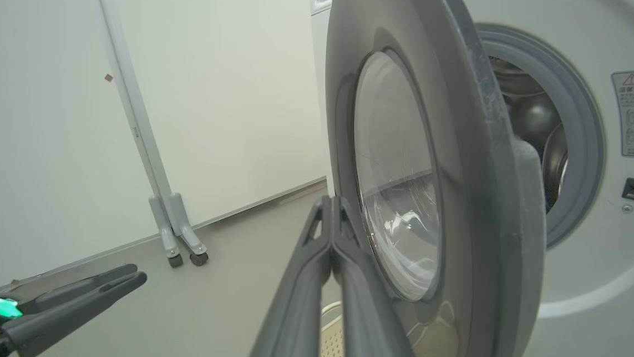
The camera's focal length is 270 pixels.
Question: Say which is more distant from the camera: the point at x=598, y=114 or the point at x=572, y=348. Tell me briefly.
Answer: The point at x=572, y=348.

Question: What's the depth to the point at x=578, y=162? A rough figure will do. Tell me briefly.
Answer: Estimated at 28 cm.

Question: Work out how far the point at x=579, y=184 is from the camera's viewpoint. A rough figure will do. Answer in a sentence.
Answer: That's 28 cm.

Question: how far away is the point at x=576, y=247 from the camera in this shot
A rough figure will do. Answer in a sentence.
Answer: I'd say 30 cm.

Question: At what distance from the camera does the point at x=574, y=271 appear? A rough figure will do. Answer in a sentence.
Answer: The camera is 30 cm from the point at x=574, y=271.

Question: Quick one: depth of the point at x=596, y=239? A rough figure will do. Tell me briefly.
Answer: Around 28 cm.

